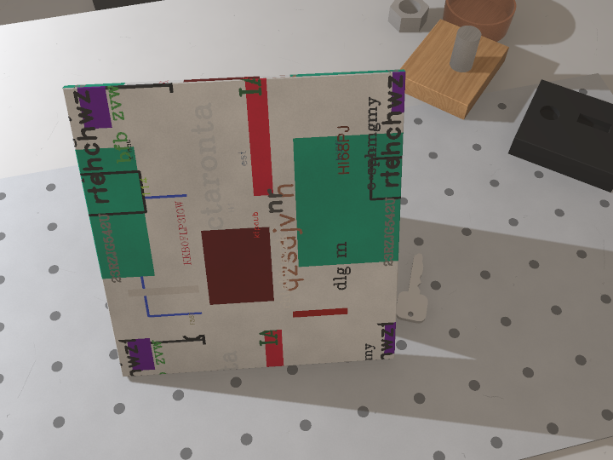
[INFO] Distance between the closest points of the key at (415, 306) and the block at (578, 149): 0.126 m
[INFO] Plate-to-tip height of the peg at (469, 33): 0.034 m
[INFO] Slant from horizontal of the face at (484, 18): 0 deg
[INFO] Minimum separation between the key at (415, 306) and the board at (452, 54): 0.142 m
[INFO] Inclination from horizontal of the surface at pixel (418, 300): 0 deg
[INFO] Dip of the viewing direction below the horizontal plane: 57 deg
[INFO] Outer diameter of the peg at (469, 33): 0.020 m
